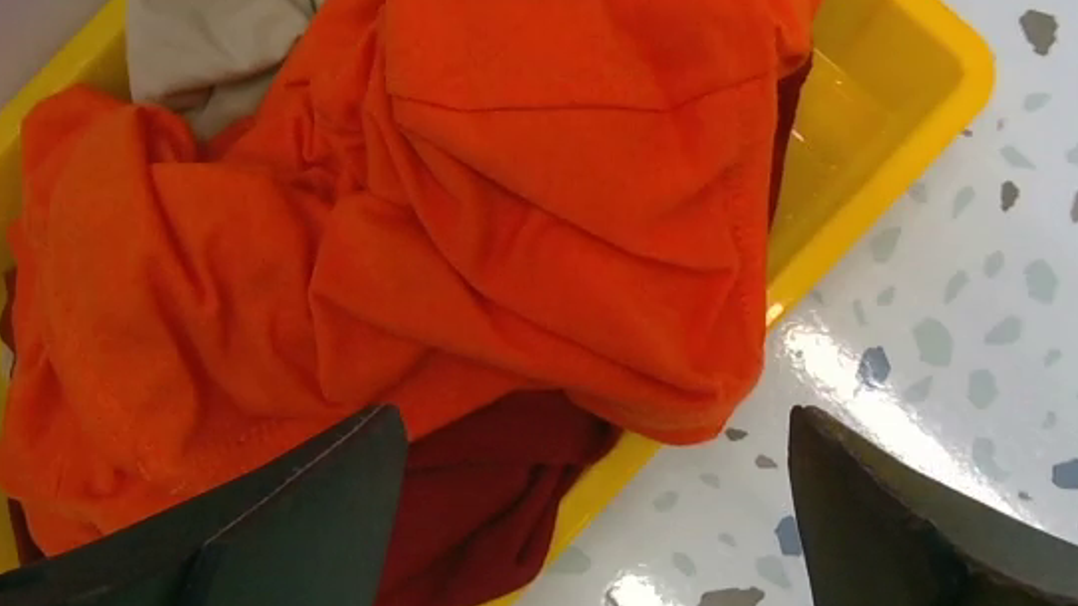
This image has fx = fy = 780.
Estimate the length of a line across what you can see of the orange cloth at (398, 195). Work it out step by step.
Real size ≈ 24.7 cm
Edge pixels: (25, 153), (764, 238)
Apparent size = √((764 - 25)² + (238 - 153)²) = 744 px
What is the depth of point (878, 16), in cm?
27.2
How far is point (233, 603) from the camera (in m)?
0.08
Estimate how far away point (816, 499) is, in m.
0.13
